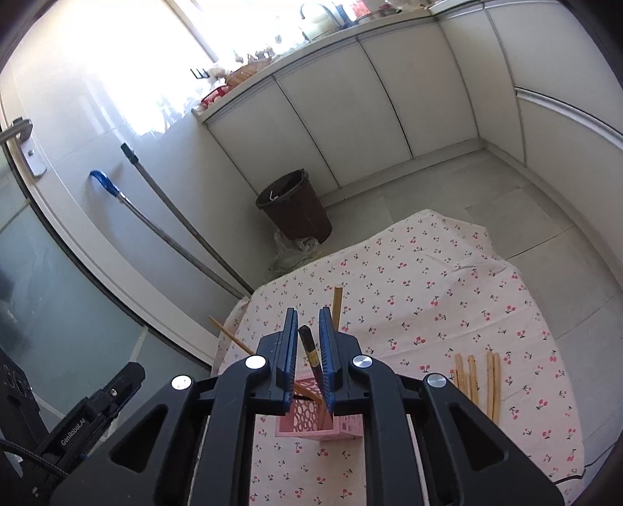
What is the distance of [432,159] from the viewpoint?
1.00 meters

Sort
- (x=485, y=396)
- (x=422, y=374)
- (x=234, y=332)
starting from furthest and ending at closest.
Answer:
(x=234, y=332) → (x=422, y=374) → (x=485, y=396)

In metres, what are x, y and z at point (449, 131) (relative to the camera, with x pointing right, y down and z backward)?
(0.683, -0.602, -0.886)

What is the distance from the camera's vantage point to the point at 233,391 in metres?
0.06

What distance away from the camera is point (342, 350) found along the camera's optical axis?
0.286 ft

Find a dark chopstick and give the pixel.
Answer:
(308,348)

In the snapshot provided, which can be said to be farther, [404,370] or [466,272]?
[466,272]

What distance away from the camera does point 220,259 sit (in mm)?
711

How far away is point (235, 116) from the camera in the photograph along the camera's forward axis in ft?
3.06

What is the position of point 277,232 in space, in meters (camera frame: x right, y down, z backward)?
(-0.138, -0.114, -1.079)

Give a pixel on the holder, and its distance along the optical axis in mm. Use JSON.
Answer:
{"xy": [347, 426], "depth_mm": 219}

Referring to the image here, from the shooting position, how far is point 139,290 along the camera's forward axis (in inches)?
15.64

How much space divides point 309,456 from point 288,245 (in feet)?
2.85

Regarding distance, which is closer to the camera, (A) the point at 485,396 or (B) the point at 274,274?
(A) the point at 485,396

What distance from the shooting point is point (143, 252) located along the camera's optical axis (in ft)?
1.75

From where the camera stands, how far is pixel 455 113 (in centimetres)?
81.6

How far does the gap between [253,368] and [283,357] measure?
1.3 centimetres

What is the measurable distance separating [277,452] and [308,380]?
16.3cm

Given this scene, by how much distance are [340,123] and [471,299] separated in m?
0.92
